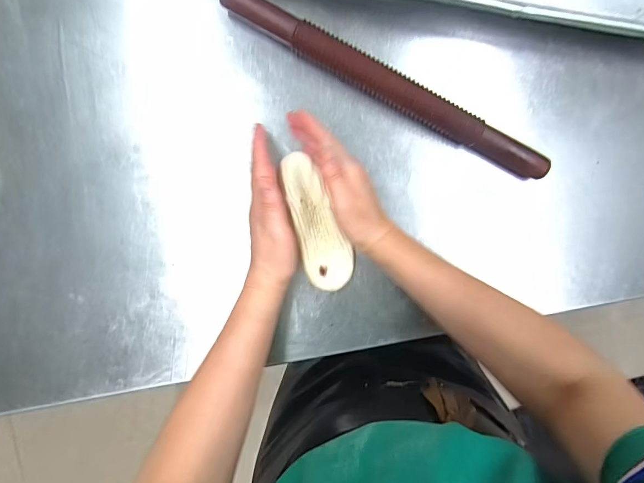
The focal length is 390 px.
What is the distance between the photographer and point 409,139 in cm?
44.9

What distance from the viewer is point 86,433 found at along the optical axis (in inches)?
55.78

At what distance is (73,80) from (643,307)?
1698mm

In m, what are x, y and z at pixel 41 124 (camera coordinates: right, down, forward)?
(-0.310, -0.130, 0.445)

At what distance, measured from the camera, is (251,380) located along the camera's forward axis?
36.8 centimetres

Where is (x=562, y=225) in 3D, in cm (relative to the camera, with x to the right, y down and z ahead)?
(30.8, -2.1, 49.0)

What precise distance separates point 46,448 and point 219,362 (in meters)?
1.476

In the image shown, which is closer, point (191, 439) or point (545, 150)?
point (191, 439)

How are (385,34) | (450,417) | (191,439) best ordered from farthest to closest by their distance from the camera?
(385,34)
(450,417)
(191,439)

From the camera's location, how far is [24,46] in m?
0.439

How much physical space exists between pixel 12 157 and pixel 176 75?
0.203 metres

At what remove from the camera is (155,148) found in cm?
44.7

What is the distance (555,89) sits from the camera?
0.454 metres

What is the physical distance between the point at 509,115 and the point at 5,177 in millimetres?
585

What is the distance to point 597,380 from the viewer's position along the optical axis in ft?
0.947

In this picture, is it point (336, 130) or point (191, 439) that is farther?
point (336, 130)

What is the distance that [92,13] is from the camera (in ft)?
1.440

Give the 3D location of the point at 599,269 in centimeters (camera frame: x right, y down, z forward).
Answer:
(33.9, 3.5, 46.8)

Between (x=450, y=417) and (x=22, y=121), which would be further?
(x=22, y=121)

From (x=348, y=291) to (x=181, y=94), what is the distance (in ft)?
0.964

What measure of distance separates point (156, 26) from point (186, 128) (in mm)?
116

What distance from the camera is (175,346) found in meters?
0.459

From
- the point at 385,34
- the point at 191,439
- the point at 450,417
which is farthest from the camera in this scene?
the point at 385,34
